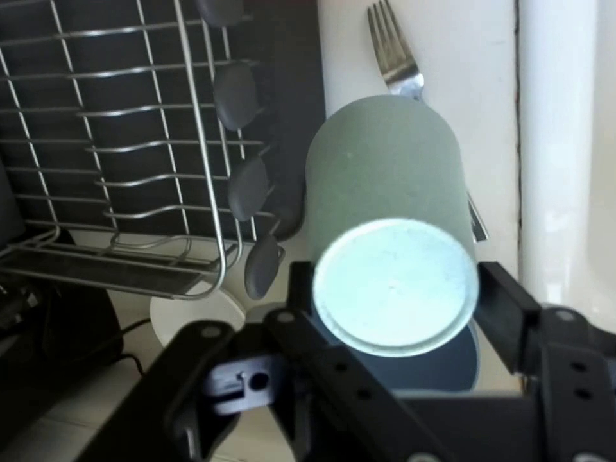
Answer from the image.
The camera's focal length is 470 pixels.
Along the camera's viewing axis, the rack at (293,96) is 385 millimeters out.
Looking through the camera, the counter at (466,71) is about 346 millimeters away.
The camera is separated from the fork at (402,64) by 358 millimeters.
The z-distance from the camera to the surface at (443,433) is 86 millimeters.
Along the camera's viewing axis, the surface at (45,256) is 487 millimeters out.
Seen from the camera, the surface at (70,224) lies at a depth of 515 millimeters.
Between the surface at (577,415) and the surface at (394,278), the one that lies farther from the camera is the surface at (394,278).
